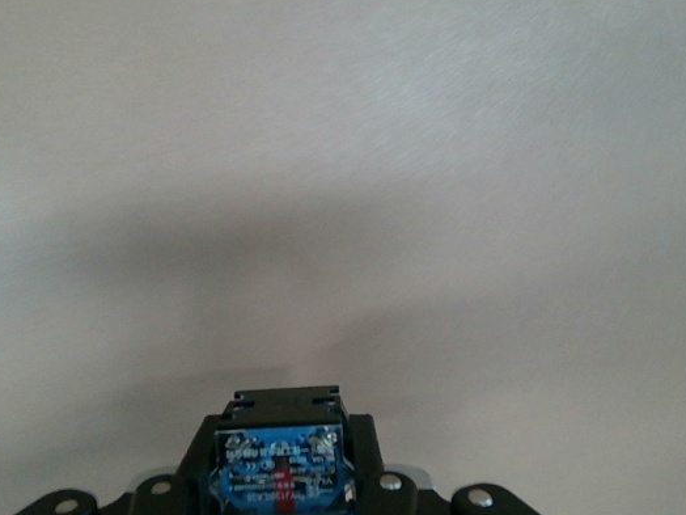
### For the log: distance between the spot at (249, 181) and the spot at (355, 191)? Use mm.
39 mm.

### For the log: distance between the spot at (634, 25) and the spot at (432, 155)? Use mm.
82 mm.

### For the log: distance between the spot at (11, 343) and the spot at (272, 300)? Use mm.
104 mm.

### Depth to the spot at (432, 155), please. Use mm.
185 mm.

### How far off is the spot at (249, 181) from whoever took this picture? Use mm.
183 mm.

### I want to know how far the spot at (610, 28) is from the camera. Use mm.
180 mm.

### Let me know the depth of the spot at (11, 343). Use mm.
190 mm.

